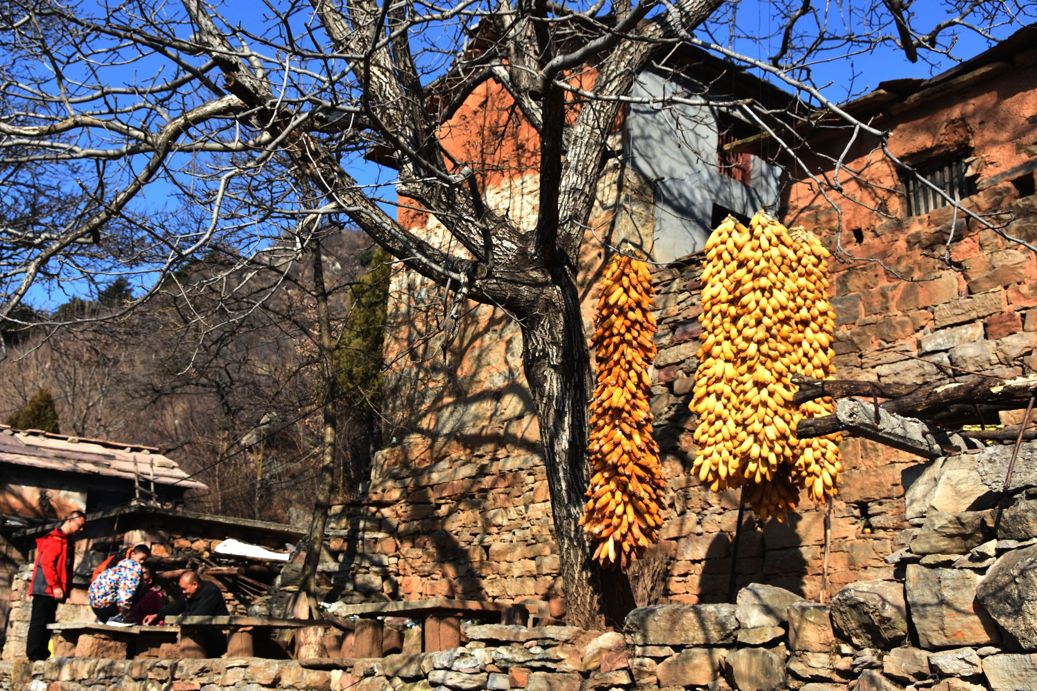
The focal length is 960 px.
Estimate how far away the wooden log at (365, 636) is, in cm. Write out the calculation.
Edges: (367, 618), (367, 657)
Physical size ~ 26.6 cm
Apparent size = 657 - 618 = 39 px
Distance = focal length * physical size / apparent size = 960 * 26.6 / 39 = 654.8 cm
